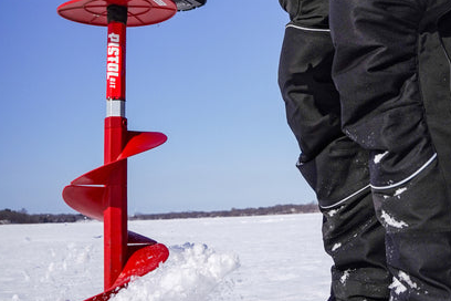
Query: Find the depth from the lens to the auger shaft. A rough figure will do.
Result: Roughly 1.6 m.
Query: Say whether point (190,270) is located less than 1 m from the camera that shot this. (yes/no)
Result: No.
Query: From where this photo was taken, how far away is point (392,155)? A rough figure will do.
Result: Roughly 1.5 m.
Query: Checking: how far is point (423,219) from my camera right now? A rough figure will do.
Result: Roughly 1.4 m.
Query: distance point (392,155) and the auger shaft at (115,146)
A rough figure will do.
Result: Roughly 0.5 m.
